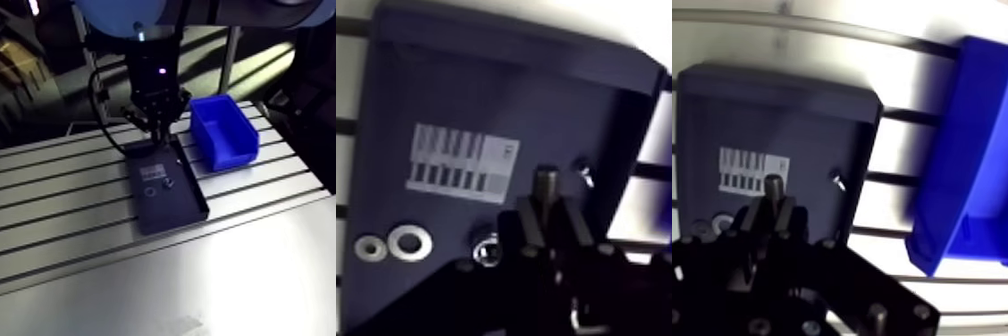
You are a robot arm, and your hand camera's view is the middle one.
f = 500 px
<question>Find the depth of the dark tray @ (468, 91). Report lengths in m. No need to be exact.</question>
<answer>0.22 m</answer>
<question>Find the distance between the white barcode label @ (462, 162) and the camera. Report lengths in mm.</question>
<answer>241 mm</answer>
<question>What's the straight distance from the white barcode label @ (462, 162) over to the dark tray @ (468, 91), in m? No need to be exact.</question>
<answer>0.04 m</answer>
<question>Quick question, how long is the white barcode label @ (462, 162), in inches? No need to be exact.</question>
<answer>2 in</answer>
